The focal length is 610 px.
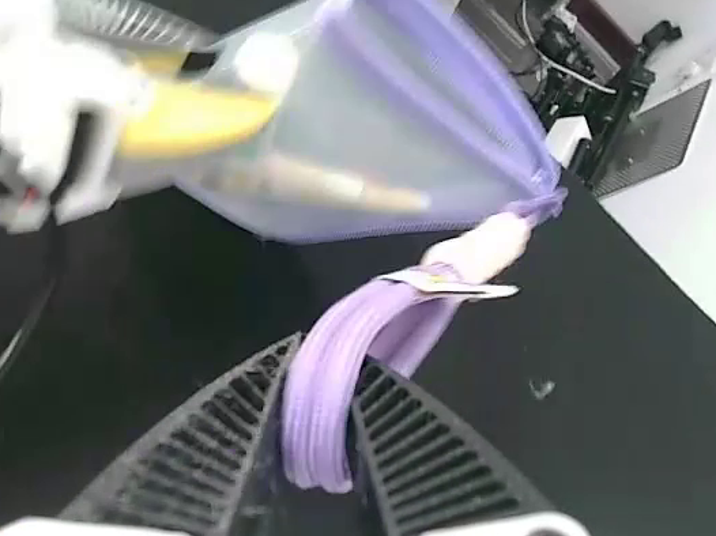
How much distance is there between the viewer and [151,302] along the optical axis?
1.111ft

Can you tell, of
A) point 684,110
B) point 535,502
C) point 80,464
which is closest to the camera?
point 535,502

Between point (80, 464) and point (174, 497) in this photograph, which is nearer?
point (174, 497)

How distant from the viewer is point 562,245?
0.470 meters

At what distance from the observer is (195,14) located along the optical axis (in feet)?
1.291

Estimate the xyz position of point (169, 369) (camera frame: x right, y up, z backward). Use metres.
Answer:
(-0.101, -0.054, -0.335)

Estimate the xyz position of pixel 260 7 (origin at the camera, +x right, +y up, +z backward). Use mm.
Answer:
(-66, 177, -416)

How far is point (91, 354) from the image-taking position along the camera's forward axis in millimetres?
322

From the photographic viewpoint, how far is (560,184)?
48.4 centimetres

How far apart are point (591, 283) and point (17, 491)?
396mm

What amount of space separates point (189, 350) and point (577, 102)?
1.478 meters

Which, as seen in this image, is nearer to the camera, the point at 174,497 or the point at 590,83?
the point at 174,497

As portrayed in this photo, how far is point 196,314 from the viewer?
1.138 ft

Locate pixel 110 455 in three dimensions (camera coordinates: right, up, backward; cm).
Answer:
(-12.4, -9.4, -31.6)

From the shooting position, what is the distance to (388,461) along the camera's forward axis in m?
0.096

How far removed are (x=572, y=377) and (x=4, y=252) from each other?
1.211 ft

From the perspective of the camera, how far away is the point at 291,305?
0.371m

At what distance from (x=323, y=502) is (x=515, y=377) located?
0.519 feet

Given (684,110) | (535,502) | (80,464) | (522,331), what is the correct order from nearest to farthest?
(535,502)
(80,464)
(522,331)
(684,110)

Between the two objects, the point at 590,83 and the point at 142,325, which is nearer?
the point at 142,325

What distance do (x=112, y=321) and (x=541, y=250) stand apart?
0.301 m

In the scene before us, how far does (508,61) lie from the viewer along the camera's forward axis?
1.615 meters

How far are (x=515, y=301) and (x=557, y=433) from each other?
3.79 inches
